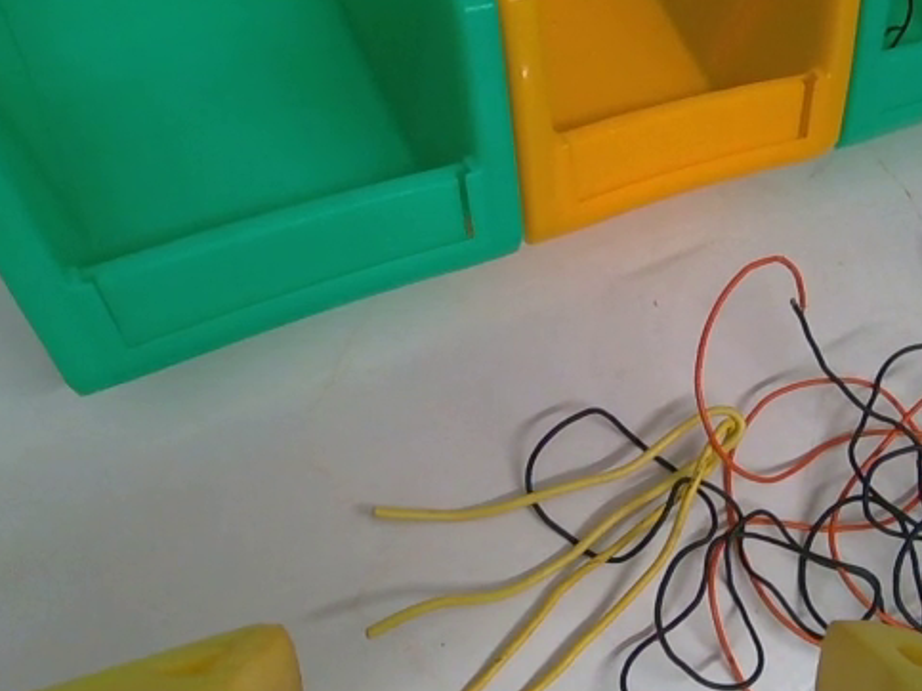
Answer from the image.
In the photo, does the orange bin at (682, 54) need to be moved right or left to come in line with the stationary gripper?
left

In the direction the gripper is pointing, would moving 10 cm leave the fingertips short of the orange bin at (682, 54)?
yes

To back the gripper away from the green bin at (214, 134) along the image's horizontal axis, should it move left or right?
right

